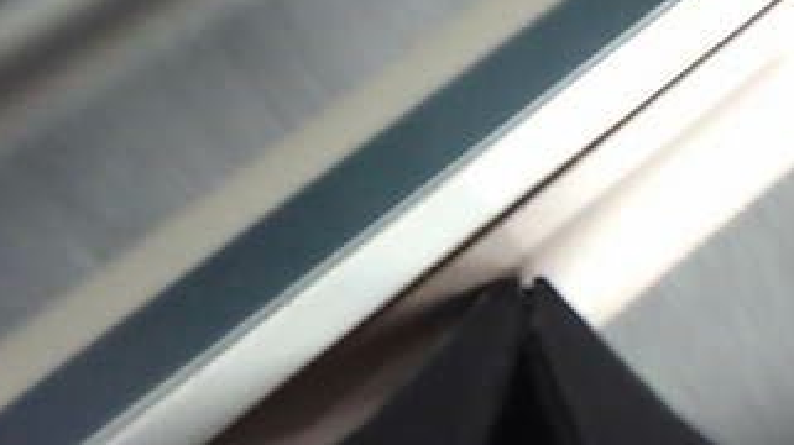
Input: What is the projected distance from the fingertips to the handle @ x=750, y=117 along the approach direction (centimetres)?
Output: Approx. 4.2 centimetres
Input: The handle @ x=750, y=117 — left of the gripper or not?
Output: No
